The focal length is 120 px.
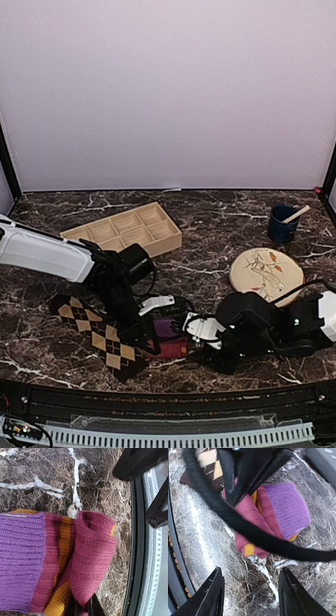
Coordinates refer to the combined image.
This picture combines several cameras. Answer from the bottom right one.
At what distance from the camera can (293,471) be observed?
0.550 feet

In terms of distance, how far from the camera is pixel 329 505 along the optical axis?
165mm

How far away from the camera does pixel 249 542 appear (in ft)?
0.383

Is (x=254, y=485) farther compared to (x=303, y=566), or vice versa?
(x=303, y=566)

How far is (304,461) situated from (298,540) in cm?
14.2

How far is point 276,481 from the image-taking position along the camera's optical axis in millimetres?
162

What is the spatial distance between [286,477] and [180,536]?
17.4 cm

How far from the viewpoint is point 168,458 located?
0.509 ft

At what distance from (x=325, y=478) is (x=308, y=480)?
0.042 meters

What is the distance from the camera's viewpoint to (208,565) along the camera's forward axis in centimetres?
14.0

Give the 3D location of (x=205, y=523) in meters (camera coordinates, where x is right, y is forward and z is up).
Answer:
(-0.060, 0.146, 0.011)

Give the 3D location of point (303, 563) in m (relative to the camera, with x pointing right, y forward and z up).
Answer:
(0.070, 0.150, -0.043)

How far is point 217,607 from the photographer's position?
0.220 feet

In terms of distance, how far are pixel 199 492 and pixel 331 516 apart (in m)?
0.204

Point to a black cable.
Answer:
[257,535]

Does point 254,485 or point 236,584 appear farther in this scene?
point 236,584

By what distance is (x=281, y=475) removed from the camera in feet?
0.539
